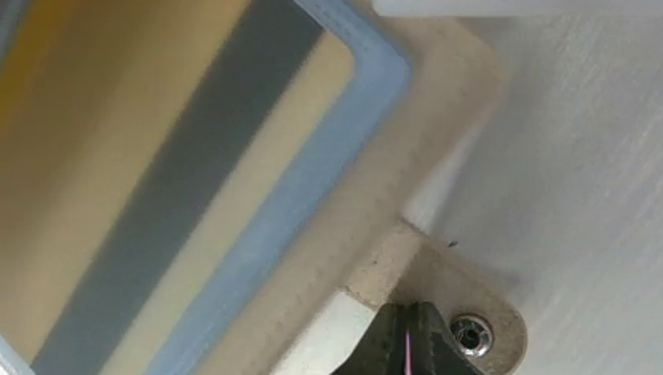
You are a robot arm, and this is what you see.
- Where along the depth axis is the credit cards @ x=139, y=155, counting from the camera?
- 120 mm
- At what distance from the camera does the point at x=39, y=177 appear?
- 128 mm
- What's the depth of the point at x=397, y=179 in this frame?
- 128 mm
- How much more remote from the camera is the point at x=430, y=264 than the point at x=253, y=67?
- 31 mm
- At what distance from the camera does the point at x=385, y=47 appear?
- 104 mm
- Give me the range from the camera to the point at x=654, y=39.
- 119 mm
